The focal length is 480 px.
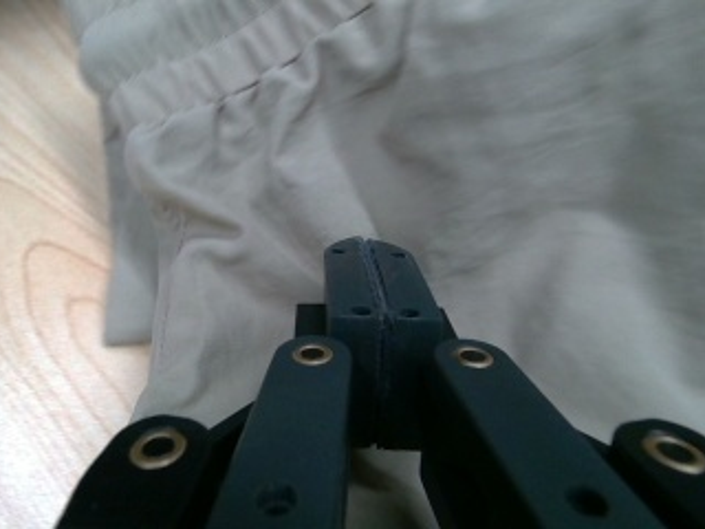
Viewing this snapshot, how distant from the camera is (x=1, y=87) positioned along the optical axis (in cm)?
15.0

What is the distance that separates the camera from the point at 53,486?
0.103m

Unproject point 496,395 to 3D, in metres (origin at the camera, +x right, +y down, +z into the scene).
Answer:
(0.019, 0.018, 0.066)

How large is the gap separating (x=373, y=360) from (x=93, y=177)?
10.6 centimetres

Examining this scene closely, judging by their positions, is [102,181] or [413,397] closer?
[413,397]

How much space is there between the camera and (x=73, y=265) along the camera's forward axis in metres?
0.127

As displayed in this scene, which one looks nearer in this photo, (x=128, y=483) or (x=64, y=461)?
(x=128, y=483)

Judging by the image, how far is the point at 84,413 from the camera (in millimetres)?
111

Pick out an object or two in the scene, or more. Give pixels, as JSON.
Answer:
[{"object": "cloth", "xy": [565, 166]}]

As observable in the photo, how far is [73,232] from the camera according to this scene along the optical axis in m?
0.131

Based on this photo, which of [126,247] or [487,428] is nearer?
[487,428]

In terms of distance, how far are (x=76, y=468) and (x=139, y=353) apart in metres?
0.031

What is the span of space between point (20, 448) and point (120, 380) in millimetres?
25

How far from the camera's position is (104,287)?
12.3 centimetres

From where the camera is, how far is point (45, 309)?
12.0 cm

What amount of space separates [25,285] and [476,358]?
116 mm

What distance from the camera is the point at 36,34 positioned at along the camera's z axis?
163mm

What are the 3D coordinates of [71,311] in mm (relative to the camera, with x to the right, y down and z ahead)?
(-74, 12, 121)
